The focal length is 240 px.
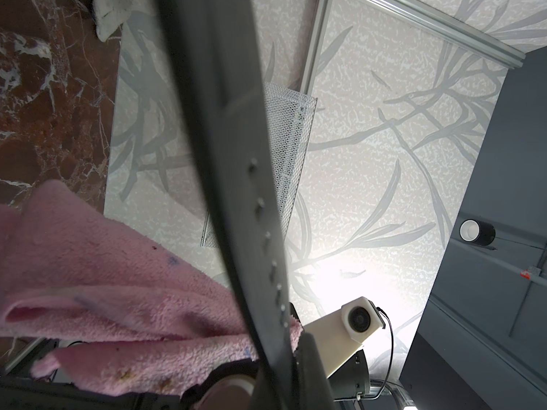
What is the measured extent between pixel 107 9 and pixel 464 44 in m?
0.797

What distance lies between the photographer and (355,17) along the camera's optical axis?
0.585m

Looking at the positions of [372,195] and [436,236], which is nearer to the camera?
[372,195]

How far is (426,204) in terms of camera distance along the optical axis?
2.332ft

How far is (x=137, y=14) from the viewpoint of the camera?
54.0cm

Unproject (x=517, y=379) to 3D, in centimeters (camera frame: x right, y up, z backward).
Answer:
(179.5, -120.0, -163.2)

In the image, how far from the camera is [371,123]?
2.114 feet

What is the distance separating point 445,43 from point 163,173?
0.795m

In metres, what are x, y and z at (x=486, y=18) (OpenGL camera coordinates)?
(0.509, 0.416, -0.545)

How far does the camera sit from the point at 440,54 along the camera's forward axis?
24.57 inches

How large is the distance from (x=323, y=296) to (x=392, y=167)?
41.2cm

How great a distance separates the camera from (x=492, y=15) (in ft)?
1.739

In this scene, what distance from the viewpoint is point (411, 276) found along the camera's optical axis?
0.756m

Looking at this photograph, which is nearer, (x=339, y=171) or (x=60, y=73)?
(x=60, y=73)

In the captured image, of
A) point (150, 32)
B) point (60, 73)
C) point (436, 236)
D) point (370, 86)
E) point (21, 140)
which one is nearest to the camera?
point (21, 140)

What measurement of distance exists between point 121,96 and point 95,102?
155mm

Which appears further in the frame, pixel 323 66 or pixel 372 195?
pixel 372 195

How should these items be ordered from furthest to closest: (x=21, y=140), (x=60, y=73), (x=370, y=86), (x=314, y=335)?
1. (x=370, y=86)
2. (x=60, y=73)
3. (x=21, y=140)
4. (x=314, y=335)

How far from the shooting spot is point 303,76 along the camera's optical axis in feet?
1.891

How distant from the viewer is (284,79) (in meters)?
0.597

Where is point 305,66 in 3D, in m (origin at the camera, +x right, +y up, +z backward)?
(0.076, 0.306, -0.575)

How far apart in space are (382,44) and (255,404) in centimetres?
74.9

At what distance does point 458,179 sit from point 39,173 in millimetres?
943
